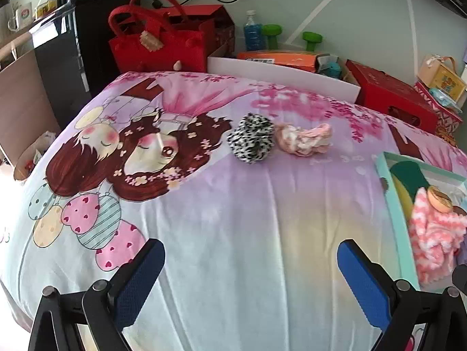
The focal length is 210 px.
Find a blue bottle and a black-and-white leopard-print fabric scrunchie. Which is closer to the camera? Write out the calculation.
Blue bottle: at (253, 30), depth ~ 59.4 cm
Black-and-white leopard-print fabric scrunchie: at (251, 141), depth ~ 24.5 cm
Compare the depths: 24.5 < 59.4
Answer: black-and-white leopard-print fabric scrunchie
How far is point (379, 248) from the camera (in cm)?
21.6
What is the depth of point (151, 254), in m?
0.09
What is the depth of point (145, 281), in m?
0.08
